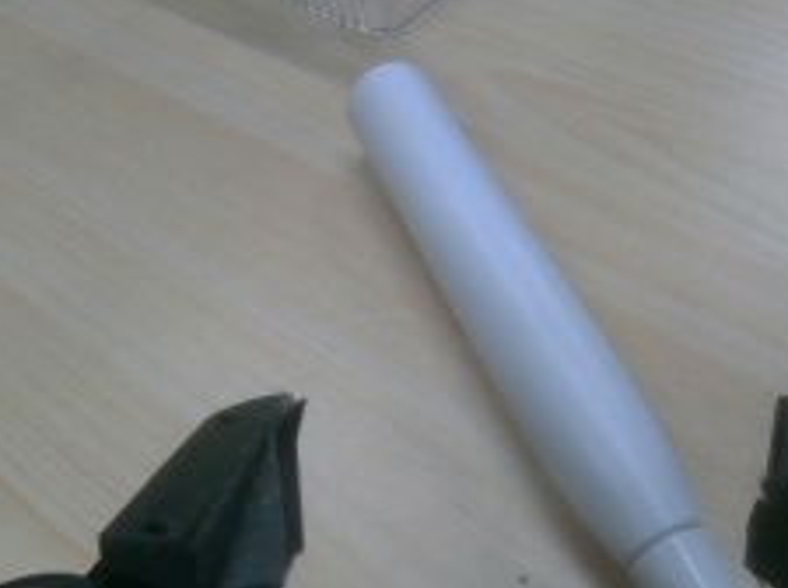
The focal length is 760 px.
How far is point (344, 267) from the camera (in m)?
0.202
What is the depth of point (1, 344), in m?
0.195
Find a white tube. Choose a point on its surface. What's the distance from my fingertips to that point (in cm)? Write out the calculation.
Where the fingertips would meet: at (521, 436), depth ≈ 11.2 cm
White tube: at (572, 400), depth ≈ 15.5 cm
Forward = object depth - fingertip depth = 15.5 - 11.2 = 4.3 cm
Right of the fingertips ≈ 1.4 cm
Down from the fingertips ≈ -0.5 cm
Straight-line distance = √(forward² + right² + down²) = √(4.3² + 1.4² + (-0.5)²) = 4.5 cm
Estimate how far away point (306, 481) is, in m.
0.168
